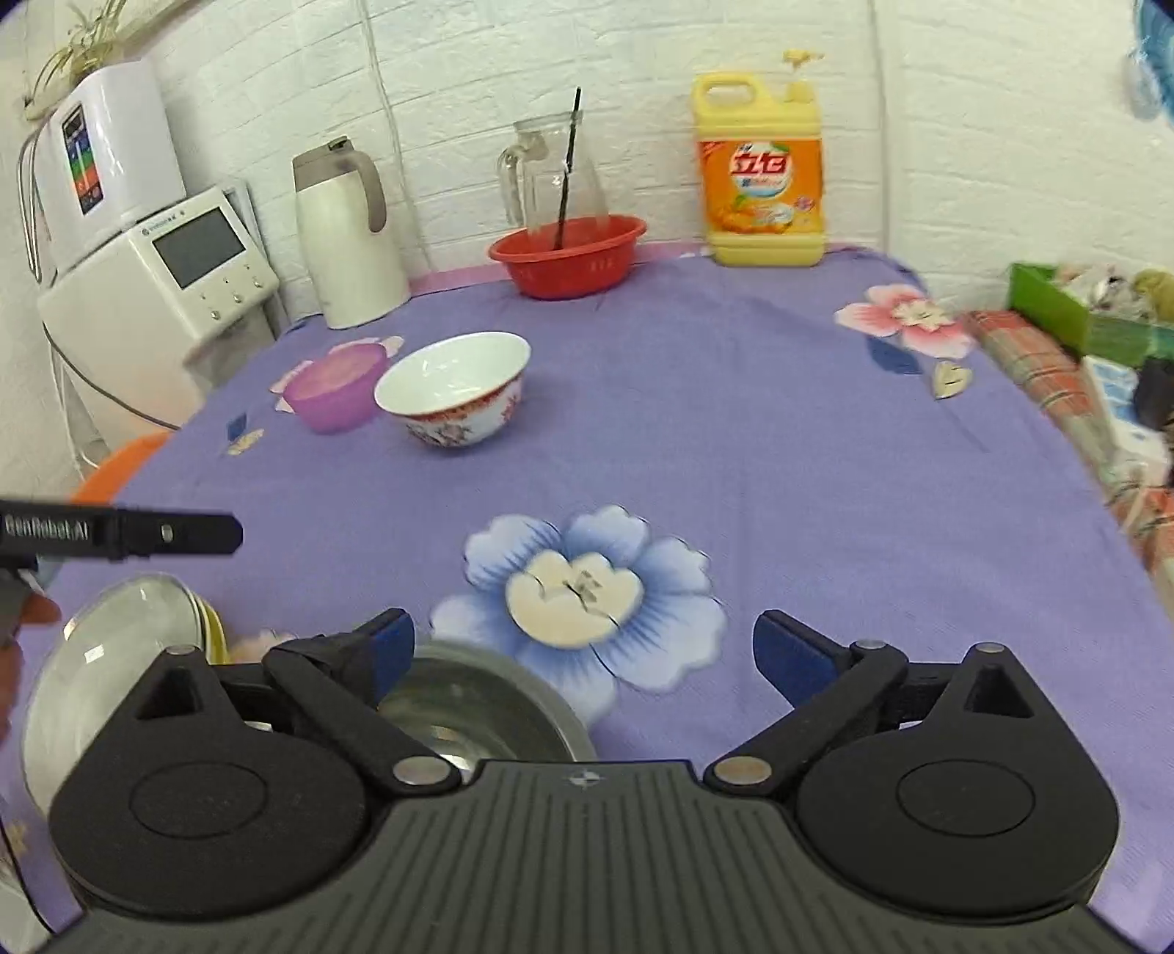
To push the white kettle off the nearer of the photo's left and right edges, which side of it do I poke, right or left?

right

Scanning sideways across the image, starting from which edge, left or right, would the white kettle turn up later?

right

